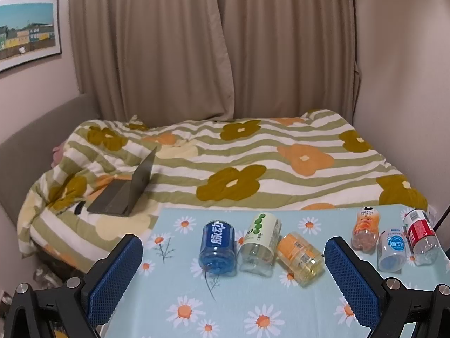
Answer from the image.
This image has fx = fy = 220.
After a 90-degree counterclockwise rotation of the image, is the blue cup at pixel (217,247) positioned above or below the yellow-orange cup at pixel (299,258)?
below
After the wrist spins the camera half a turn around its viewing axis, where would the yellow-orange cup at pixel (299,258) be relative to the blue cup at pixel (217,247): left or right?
left
